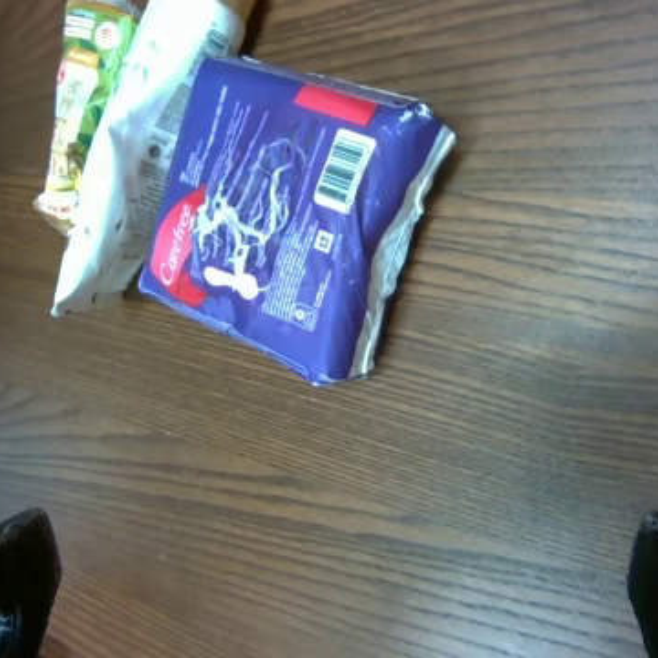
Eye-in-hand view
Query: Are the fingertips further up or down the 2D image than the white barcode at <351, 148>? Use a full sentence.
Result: In the 2D image, the fingertips appear further down.
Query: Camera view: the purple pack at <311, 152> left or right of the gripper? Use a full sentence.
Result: With respect to the fingers, the purple pack at <311, 152> is located on the left.
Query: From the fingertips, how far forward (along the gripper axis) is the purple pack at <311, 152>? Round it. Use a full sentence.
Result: The gripper's remaining advance to be level with the purple pack at <311, 152> is 19 centimeters.
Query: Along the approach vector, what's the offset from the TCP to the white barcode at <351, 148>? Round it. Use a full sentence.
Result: The fingertips would come level with the white barcode at <351, 148> after a forward move of 18 centimeters.
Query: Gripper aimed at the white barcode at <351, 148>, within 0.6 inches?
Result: no
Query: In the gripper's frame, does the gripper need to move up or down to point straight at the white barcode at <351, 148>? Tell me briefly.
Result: The gripper should go up.
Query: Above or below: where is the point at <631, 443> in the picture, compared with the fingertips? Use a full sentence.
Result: The point at <631, 443> appears above the fingertips in the picture.
